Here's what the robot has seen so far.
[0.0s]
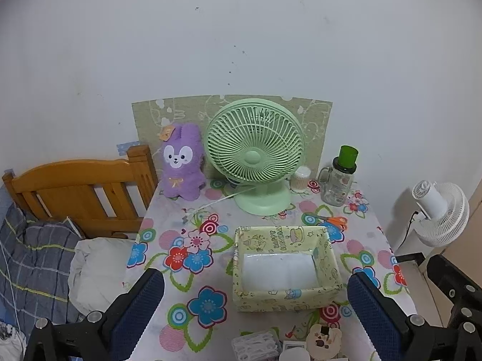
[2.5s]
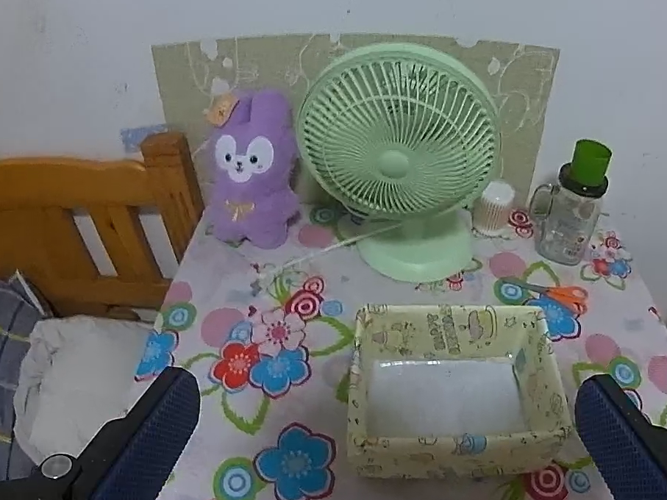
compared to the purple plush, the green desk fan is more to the right in this shot.
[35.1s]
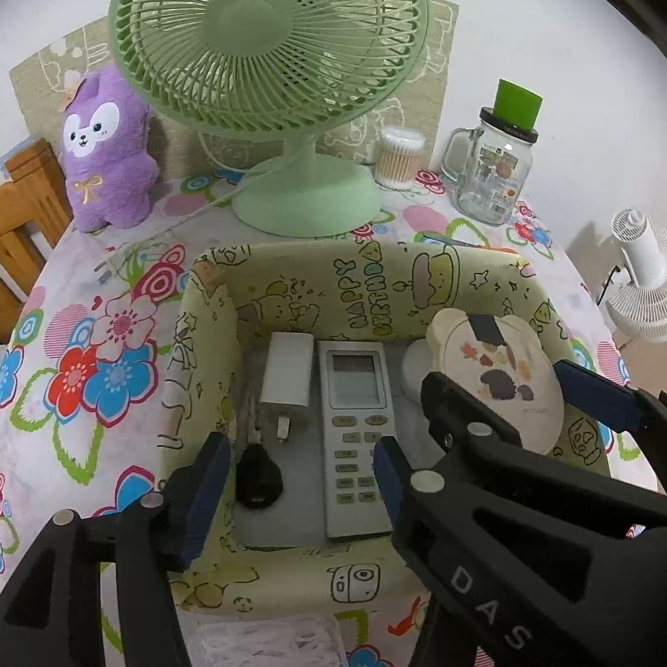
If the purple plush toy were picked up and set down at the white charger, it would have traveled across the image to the right.
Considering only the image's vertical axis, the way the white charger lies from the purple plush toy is down.
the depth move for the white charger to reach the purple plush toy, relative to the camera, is farther
